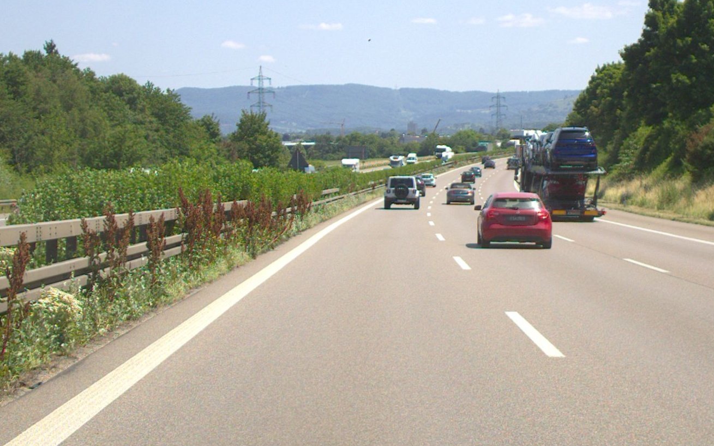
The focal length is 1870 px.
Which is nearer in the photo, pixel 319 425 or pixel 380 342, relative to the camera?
pixel 319 425

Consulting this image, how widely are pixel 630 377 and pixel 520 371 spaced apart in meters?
0.94

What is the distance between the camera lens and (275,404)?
44.2 ft

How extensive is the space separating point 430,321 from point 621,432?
9.56 metres

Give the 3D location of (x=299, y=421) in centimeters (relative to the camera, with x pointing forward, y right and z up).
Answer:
(1237, -38, -130)

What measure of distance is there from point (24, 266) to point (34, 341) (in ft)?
7.29

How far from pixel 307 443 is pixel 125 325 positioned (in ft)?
27.6

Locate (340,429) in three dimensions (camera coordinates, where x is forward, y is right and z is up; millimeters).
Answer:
(11992, -106, -1314)

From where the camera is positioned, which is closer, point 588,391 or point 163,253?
point 588,391

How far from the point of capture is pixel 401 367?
16.1 meters

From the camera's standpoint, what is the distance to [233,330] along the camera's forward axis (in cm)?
2011

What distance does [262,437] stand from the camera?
11.6 m

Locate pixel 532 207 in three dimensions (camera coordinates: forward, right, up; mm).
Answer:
(45225, 4248, 369)

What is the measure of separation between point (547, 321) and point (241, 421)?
9728 millimetres

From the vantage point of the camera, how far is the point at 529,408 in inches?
520

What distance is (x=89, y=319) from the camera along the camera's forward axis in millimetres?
16981

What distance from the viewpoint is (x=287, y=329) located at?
2020 cm

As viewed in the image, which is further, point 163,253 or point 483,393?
point 163,253

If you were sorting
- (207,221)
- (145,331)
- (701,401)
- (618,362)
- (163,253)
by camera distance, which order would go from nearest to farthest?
(701,401) < (618,362) < (145,331) < (163,253) < (207,221)

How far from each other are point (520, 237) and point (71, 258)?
25115mm

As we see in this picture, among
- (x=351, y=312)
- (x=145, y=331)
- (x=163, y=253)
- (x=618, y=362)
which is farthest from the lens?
(x=163, y=253)

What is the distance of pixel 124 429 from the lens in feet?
39.3

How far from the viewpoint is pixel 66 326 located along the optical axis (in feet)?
53.2
